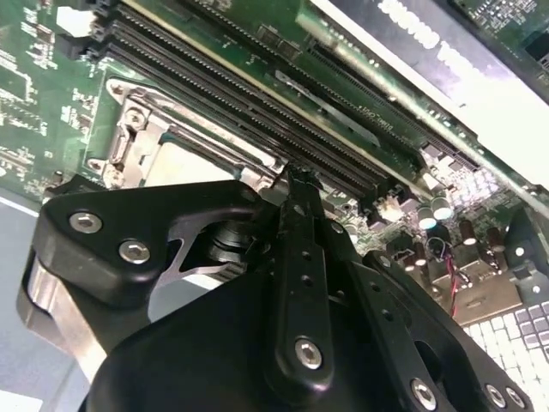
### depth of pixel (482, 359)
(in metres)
0.084 m

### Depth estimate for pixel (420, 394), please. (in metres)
0.062 m

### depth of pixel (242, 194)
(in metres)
0.110 m

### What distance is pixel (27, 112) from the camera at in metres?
0.168 m

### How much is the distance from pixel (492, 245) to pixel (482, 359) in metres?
0.110 m

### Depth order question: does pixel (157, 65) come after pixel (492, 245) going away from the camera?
no

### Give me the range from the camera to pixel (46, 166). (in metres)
0.195 m

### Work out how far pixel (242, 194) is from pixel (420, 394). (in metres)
0.071 m

